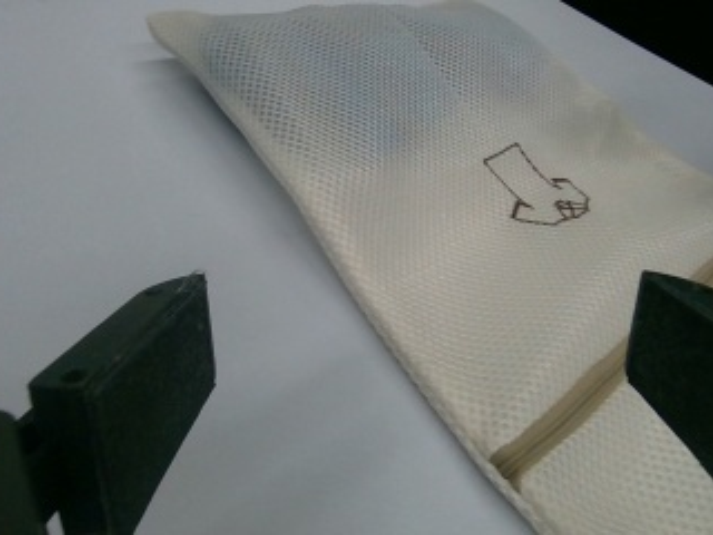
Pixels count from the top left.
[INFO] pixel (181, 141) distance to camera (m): 0.257
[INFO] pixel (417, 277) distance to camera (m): 0.214
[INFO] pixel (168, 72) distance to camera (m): 0.298
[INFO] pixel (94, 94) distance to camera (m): 0.270
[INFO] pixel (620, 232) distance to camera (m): 0.264
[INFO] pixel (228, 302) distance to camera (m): 0.197
